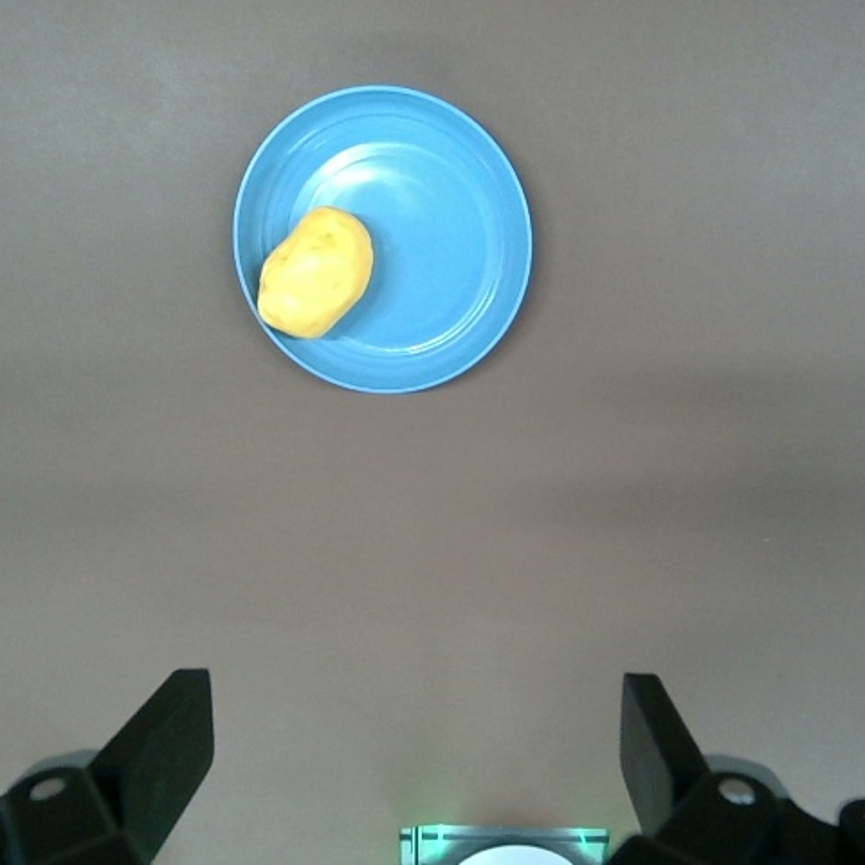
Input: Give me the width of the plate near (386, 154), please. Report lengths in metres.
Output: 0.200
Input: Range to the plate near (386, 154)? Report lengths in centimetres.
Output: 46.7
